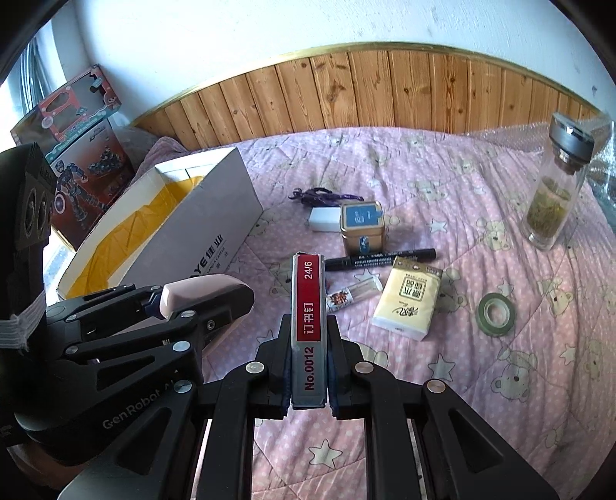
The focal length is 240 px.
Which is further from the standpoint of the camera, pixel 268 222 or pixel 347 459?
pixel 268 222

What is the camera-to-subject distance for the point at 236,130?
2.065 ft

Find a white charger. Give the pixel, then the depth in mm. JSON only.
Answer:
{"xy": [325, 219], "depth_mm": 309}

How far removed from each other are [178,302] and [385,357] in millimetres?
181

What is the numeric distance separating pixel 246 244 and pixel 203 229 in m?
0.09

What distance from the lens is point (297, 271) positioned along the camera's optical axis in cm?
10.8

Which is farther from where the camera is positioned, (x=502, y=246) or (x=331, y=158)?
(x=331, y=158)

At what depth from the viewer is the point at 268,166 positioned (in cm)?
48.4

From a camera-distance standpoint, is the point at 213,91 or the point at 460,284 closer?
the point at 460,284

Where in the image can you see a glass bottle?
(558, 185)

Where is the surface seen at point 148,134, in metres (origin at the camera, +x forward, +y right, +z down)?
(0.680, -0.627, -0.496)

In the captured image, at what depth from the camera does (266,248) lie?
326 millimetres

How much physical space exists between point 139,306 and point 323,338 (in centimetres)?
11.4

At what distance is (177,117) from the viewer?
62.1cm

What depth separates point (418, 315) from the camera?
7.59 inches

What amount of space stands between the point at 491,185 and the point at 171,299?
0.47 meters

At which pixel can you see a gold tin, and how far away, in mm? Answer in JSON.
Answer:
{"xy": [362, 227], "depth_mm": 245}

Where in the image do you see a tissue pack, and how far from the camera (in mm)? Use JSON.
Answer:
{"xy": [408, 298], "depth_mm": 205}

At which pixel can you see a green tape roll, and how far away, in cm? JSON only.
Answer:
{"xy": [497, 310], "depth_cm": 19.1}

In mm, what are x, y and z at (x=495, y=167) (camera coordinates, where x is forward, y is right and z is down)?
(339, 380, -189)

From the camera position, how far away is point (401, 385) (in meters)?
0.07

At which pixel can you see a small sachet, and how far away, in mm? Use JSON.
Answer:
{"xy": [352, 294], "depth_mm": 243}

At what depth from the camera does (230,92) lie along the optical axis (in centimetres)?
52.5
